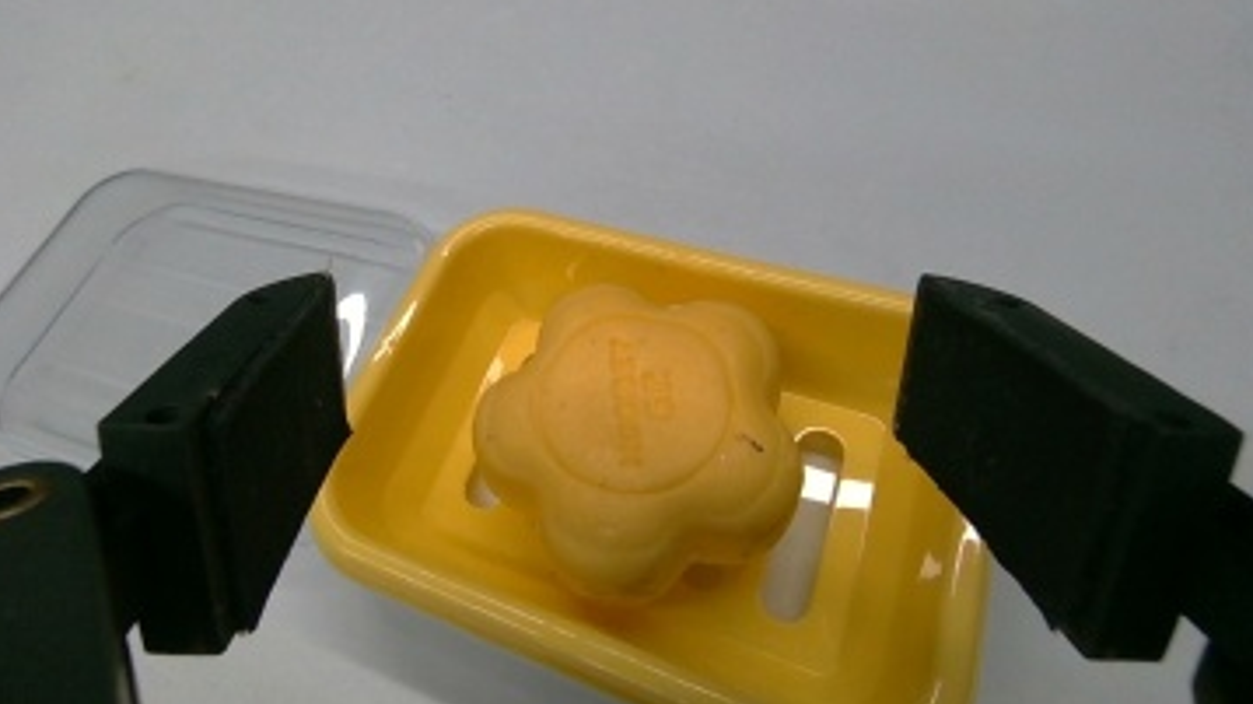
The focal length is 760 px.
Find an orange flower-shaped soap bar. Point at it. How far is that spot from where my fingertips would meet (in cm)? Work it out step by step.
Where the fingertips would meet: pixel (615, 334), depth ≈ 11.2 cm
Orange flower-shaped soap bar: pixel (638, 439), depth ≈ 13.9 cm
Forward = object depth - fingertip depth = 13.9 - 11.2 = 2.7 cm
Right of the fingertips ≈ 0.6 cm
Down from the fingertips ≈ 2.1 cm
Total distance = √(forward² + right² + down²) = √(2.7² + 0.6² + 2.1²) = 3.5 cm
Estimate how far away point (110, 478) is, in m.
0.065
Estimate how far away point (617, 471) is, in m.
0.137
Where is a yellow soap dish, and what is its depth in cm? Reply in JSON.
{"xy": [887, 597], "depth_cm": 15.0}
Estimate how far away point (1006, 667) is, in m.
0.152
